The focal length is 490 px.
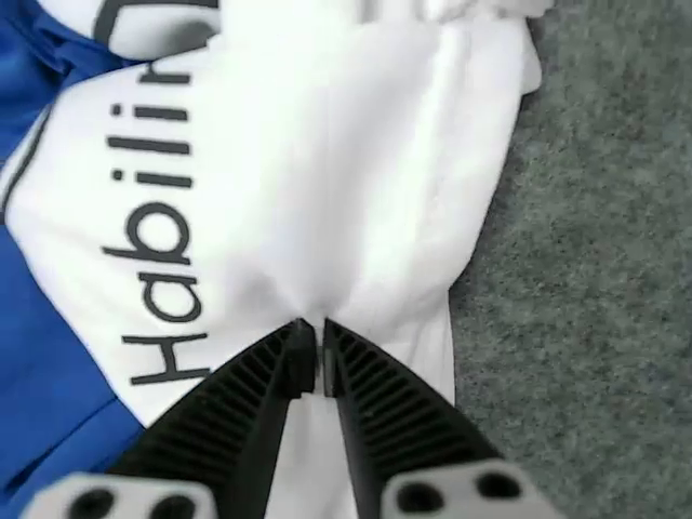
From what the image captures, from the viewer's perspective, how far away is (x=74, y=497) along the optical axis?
2.78 inches

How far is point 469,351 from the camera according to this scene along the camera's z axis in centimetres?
15.9

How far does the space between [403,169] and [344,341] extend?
4.7 centimetres

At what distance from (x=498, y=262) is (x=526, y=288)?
1.2 cm

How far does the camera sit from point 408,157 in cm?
12.8

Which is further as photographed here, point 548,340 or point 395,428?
point 548,340

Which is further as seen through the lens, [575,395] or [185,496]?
[575,395]

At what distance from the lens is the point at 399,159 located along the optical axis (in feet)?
0.421

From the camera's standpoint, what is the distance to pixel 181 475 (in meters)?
0.080

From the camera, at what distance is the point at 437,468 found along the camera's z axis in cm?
8.0

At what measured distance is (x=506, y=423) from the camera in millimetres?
162

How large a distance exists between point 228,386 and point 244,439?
0.015 metres

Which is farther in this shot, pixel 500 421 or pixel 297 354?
pixel 500 421

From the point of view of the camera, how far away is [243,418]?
0.300 ft

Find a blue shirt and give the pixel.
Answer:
(43, 368)

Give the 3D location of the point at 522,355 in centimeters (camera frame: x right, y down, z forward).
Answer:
(6.1, 3.3, 15.9)

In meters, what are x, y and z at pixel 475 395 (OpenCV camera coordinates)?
(0.046, 0.046, 0.160)

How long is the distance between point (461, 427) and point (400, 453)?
0.013m

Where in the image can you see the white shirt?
[325,162]
